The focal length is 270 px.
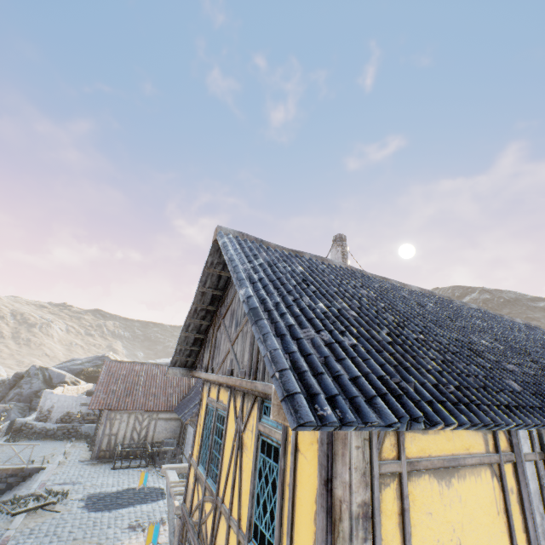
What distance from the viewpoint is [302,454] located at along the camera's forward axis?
3.07 m

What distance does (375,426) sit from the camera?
202 centimetres

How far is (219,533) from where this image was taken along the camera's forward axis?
176 inches

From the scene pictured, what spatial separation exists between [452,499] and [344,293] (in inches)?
114

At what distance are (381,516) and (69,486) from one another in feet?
58.3

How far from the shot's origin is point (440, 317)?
6.05m

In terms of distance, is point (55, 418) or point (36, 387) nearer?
point (55, 418)

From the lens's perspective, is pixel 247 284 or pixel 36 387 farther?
pixel 36 387

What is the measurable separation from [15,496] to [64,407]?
1225 centimetres

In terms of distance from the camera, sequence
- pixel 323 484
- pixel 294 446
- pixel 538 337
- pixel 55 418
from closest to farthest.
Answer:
pixel 323 484 → pixel 294 446 → pixel 538 337 → pixel 55 418

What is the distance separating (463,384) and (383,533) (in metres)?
1.76

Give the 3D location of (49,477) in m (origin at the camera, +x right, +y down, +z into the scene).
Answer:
(-11.63, 10.70, 14.23)

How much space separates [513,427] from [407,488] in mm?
1270

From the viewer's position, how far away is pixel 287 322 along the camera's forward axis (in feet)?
9.84

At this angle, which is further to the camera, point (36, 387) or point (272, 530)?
point (36, 387)

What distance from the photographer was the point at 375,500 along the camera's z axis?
2.51m

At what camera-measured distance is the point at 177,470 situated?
9148mm

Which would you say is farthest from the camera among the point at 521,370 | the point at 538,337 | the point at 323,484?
the point at 538,337

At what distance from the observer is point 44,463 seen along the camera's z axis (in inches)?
632

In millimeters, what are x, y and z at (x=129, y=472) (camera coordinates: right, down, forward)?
(-8396, 11685, 15945)

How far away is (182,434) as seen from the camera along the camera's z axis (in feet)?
63.3

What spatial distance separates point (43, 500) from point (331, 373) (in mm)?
17109

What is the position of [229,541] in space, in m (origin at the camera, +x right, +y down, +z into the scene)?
(-0.65, 4.06, 4.11)
